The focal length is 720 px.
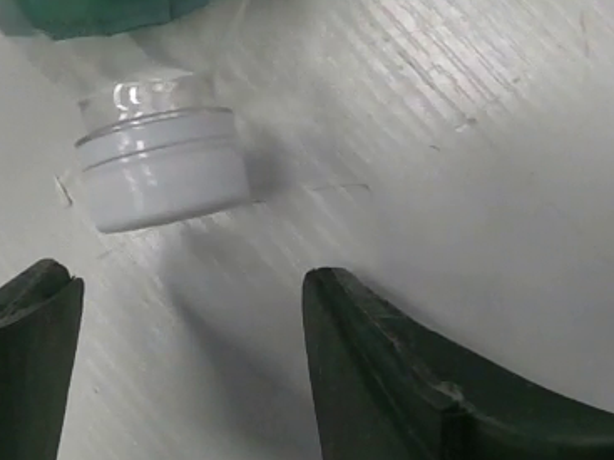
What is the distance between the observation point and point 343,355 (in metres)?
0.122

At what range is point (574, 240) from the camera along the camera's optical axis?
15.1cm

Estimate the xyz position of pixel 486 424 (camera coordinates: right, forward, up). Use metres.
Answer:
(0.017, 0.073, -0.018)

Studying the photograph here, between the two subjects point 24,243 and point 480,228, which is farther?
point 24,243

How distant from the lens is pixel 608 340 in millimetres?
152

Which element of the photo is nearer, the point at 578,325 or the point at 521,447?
the point at 521,447

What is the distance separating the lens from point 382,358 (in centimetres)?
10.0

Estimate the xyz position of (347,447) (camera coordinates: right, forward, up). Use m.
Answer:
(0.006, 0.120, -0.035)

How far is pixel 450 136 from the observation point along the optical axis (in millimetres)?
154

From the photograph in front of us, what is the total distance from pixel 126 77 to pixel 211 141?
19 mm

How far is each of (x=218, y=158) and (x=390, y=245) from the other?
0.051 m

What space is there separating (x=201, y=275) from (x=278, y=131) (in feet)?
0.125

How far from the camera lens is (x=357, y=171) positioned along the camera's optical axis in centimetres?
15.9

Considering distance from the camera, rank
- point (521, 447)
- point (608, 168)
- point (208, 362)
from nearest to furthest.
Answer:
point (521, 447), point (608, 168), point (208, 362)

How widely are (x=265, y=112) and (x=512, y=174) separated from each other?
0.054 meters

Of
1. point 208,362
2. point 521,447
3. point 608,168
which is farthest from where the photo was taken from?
point 208,362

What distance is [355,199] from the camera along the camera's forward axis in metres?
0.160

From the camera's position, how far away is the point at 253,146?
6.44 inches

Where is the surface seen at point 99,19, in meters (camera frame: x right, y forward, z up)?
(-0.034, 0.113, 0.035)

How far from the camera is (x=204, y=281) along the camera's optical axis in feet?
0.553

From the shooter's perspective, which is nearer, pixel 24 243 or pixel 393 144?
pixel 393 144

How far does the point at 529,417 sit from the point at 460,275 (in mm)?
79

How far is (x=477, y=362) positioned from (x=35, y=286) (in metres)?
0.074
